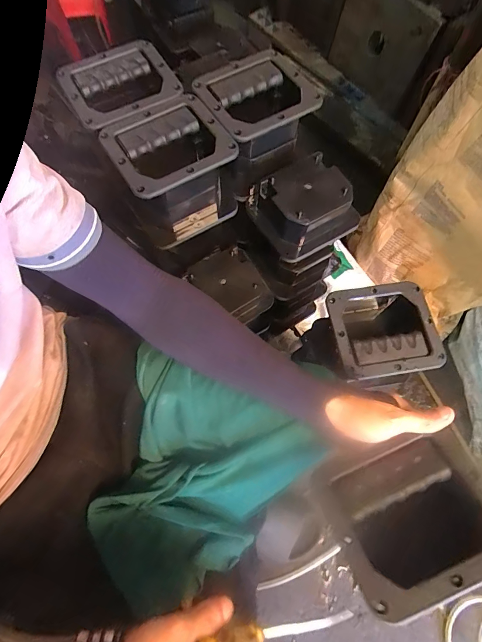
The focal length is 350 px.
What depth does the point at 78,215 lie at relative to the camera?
0.311 m

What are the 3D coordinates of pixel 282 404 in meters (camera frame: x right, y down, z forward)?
(0.046, 0.092, 0.391)

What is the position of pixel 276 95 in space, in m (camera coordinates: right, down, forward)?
(0.055, -0.343, 0.537)

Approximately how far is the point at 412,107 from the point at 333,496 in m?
1.127

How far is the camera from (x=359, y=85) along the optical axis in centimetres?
115.9

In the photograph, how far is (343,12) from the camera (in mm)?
1134

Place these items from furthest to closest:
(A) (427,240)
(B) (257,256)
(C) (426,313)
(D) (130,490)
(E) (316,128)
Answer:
(E) (316,128)
(A) (427,240)
(B) (257,256)
(C) (426,313)
(D) (130,490)

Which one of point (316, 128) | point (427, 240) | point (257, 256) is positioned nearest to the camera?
point (257, 256)

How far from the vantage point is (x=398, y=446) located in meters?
0.356

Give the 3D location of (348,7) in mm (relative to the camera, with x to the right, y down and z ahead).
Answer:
(338, -987, 1114)

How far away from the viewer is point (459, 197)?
660mm

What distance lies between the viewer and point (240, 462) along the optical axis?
0.431m

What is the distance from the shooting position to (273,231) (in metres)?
0.546

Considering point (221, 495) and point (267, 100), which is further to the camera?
point (267, 100)

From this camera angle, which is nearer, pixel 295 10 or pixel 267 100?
pixel 267 100

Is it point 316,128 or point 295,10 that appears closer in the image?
point 316,128

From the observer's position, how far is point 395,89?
3.538 ft

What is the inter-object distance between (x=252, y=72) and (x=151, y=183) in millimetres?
235

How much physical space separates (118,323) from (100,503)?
0.243 meters

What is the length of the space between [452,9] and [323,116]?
0.436 m

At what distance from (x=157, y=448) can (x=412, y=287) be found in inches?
16.49

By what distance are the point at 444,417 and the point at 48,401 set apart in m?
0.442

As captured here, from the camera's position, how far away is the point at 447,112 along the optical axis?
0.653 m
